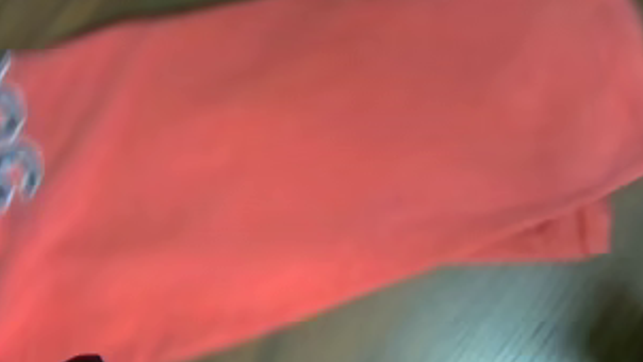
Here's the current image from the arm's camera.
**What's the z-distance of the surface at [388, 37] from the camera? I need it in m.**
0.38 metres

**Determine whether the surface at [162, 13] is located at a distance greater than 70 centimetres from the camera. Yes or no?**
no

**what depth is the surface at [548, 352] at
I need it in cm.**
37 centimetres

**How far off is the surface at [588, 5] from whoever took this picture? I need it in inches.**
14 inches

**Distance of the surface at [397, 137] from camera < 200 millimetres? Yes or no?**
no

